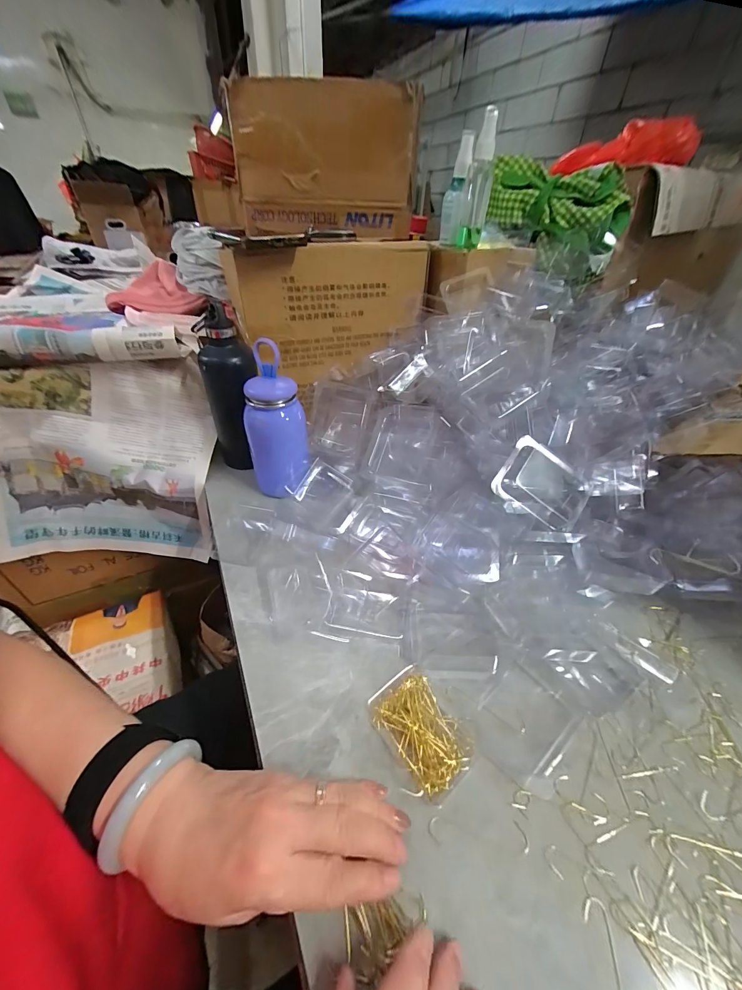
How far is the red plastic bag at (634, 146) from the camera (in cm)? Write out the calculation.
Edges: (558, 158), (698, 147)
True span ≈ 22.2 cm
Span in pixels = √((698 − 558)² + (158 − 147)²) = 140 px
Focal length ≈ 350 px
Distance from the camera = focal length × true span / span in pixels = 350 × 22.2 / 140 = 55.5 cm
